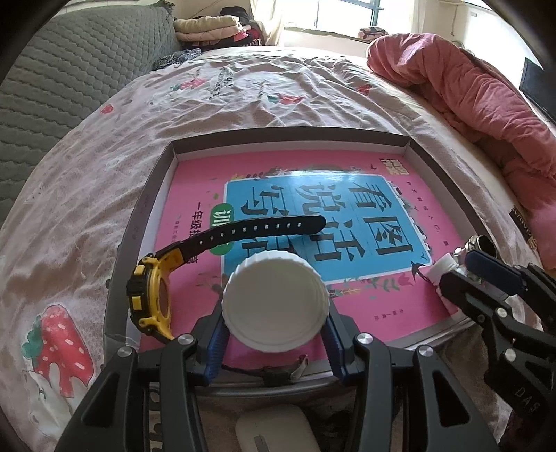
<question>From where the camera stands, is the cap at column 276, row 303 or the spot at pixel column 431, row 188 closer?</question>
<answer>The cap at column 276, row 303.</answer>
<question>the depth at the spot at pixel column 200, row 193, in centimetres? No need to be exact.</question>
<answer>About 19 centimetres.</answer>
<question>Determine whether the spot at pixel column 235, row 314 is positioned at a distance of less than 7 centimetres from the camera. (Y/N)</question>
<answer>N.</answer>
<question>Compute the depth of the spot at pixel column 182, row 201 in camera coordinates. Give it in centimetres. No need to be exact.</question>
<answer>About 18 centimetres.</answer>
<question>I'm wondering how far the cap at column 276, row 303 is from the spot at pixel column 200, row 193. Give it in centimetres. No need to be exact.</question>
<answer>About 14 centimetres.</answer>
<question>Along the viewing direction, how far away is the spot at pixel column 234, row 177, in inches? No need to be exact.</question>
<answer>About 8 inches.</answer>
